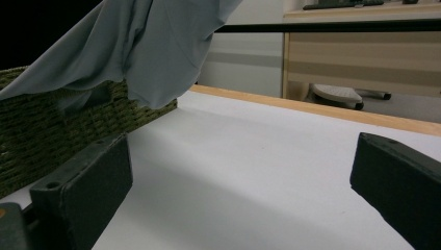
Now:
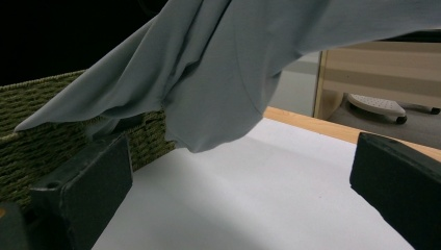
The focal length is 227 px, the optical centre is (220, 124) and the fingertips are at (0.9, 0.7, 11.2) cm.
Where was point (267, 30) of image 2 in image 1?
[189, 1]
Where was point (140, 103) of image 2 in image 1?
[104, 71]
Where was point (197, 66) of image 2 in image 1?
[143, 31]
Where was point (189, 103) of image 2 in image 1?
[142, 64]
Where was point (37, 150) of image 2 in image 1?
[14, 119]
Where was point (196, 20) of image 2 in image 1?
out of view
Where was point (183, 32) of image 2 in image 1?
[129, 6]
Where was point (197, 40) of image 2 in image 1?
[140, 10]
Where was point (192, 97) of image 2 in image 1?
[144, 58]
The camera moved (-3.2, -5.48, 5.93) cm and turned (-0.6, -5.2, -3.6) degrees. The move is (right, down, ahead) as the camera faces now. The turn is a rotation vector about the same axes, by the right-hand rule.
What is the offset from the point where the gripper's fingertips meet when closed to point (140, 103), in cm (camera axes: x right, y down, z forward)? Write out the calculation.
Match in image 1: (104, 71)
Lens distortion: small
With the camera's turn undone = (104, 71) rotated by (0.6, 5.2, 3.6) degrees = (132, 64)
Shift in y = 64 - 103 = -39 px
Pixels from centre = 64 - 124 = -60 px
Depth = (focal length * move down - pixels from centre * move ahead) / shift = (227 * (-5.48) - (-60) * 5.93) / (-39) = (-1243.96 - (-355.8)) / (-39) = -888.16 / (-39) = 22.8 cm
Right of the camera = (x - centre x) * depth / focal length = (140 - 220) * 22.8 / 227 = -8.0 cm
Down from the camera = (y - centre y) * depth / focal length = (103 - 124) * 22.8 / 227 = -2.1 cm
From the fingertips = (right, down, depth) - fingertips = (-8.0, -2.1, 22.8) - (0.9, 0.7, 11.2) = (-8.9, -2.8, 11.6) cm
Would closing now pinch that exact spot? no
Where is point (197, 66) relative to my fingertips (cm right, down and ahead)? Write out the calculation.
Match in image 1: (143, 31)
Lens distortion: small
With the camera's turn undone = (143, 31) rotated by (0.6, 5.2, 3.6) degrees = (171, 27)
Shift in y = 27 - 66 = -39 px
Pixels from centre = 27 - 124 = -97 px
Depth = (focal length * move down - pixels from centre * move ahead) / shift = (227 * (-5.48) - (-97) * 5.93) / (-39) = (-1243.96 - (-575.21)) / (-39) = -668.75 / (-39) = 17.1 cm
Right of the camera = (x - centre x) * depth / focal length = (197 - 220) * 17.1 / 227 = -1.7 cm
Down from the camera = (y - centre y) * depth / focal length = (66 - 124) * 17.1 / 227 = -4.4 cm
From the fingertips = (right, down, depth) - fingertips = (-1.7, -4.4, 17.1) - (0.9, 0.7, 11.2) = (-2.6, -5.1, 5.9) cm
Would closing now pinch that exact spot? no
